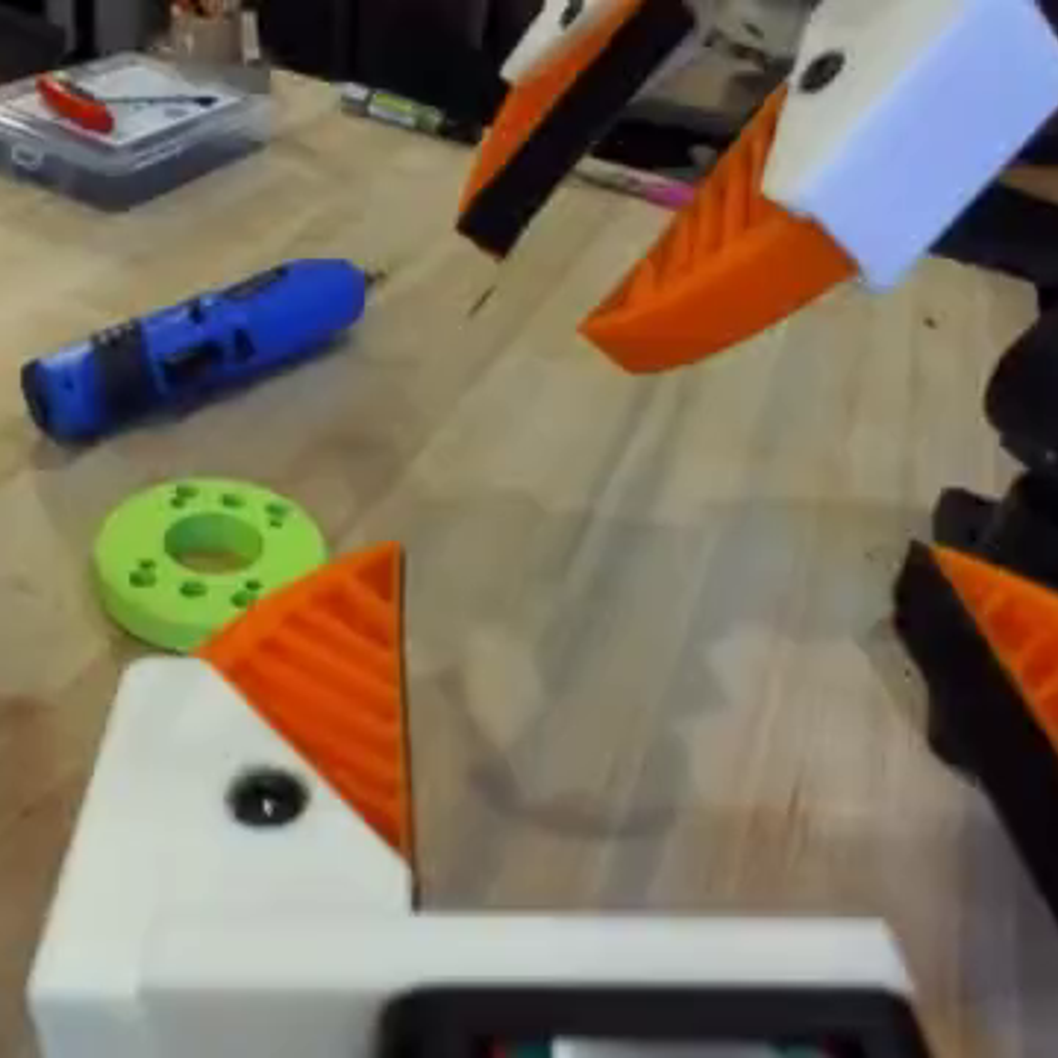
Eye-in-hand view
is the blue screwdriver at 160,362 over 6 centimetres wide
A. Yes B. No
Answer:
B
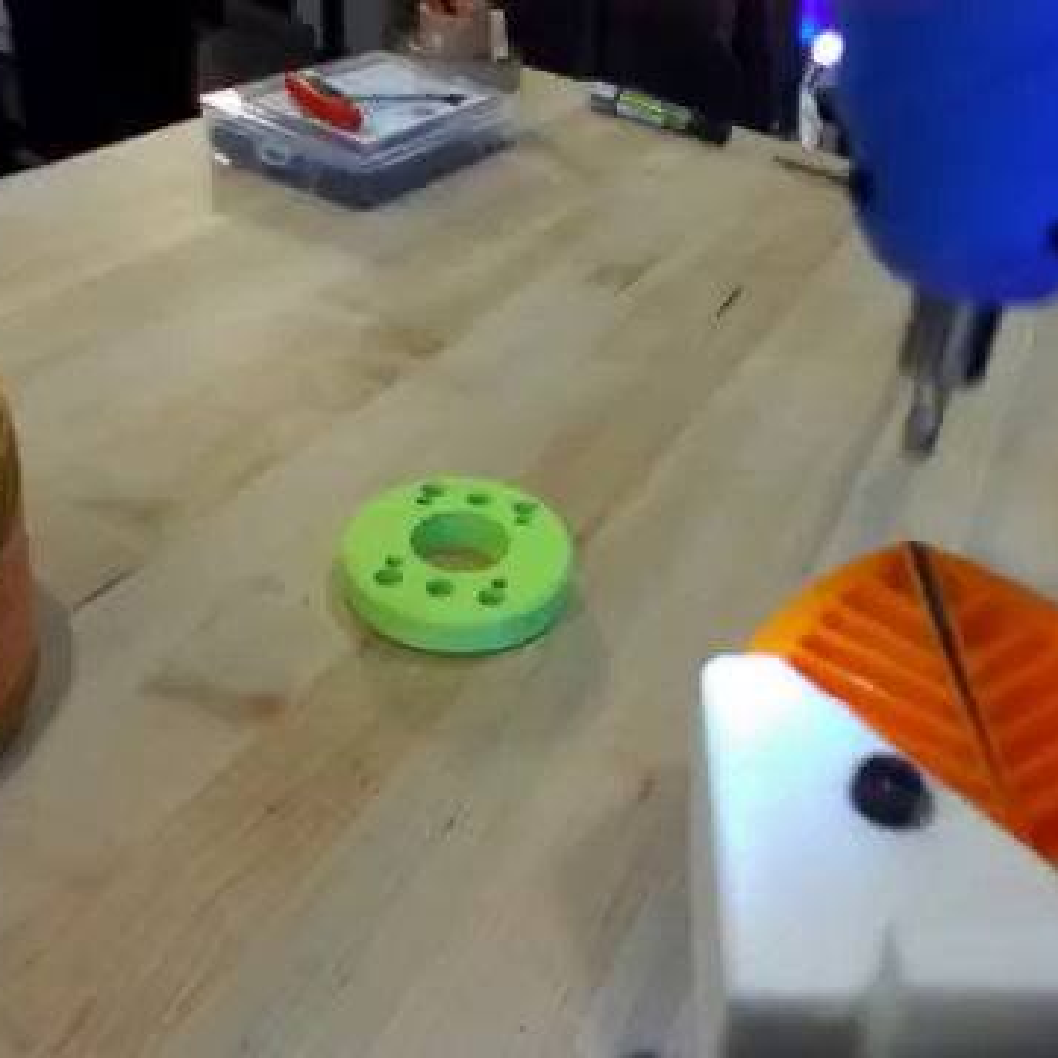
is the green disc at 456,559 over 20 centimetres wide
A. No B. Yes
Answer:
A
